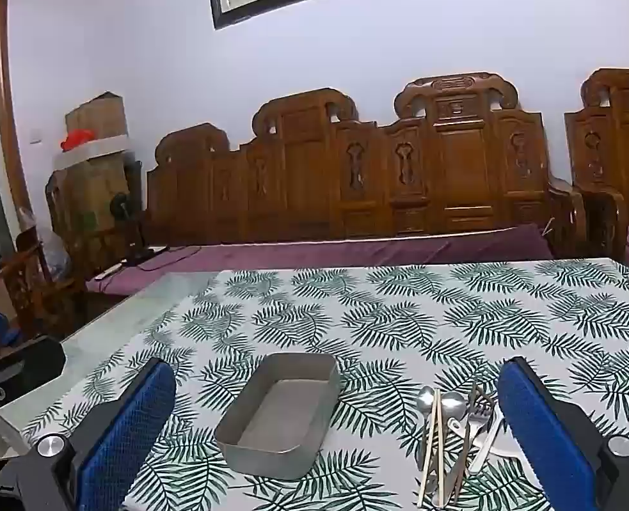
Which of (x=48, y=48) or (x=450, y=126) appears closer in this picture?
(x=450, y=126)

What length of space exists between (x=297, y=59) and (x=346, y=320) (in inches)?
55.42

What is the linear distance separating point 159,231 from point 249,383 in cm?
189.3

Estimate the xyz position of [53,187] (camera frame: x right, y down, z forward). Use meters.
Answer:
(-1.576, -0.400, 1.970)

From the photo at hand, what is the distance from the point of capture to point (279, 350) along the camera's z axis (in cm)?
73.3

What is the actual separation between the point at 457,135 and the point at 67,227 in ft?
6.917

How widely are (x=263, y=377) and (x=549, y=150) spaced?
1.466m

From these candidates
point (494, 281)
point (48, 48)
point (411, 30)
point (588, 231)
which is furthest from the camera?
point (48, 48)

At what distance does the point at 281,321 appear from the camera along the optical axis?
33.30 inches

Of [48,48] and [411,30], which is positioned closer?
[411,30]

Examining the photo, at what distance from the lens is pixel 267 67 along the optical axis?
1782mm

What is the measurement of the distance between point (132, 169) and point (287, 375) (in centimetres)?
214.8

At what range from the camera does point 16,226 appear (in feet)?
6.525

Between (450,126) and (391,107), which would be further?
(391,107)

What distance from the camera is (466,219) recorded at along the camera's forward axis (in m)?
1.515

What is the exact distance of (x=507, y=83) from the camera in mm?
1354

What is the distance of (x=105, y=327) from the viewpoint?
0.971 meters

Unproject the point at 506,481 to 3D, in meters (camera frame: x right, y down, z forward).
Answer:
(0.211, 0.255, 0.351)

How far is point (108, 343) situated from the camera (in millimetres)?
876

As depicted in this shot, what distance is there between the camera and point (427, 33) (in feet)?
4.727

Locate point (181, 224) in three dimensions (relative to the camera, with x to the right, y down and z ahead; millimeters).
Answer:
(-757, -173, 2150)

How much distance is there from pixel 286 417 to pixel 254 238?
146.9cm

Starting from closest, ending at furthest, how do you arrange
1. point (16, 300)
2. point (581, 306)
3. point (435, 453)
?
point (435, 453), point (581, 306), point (16, 300)
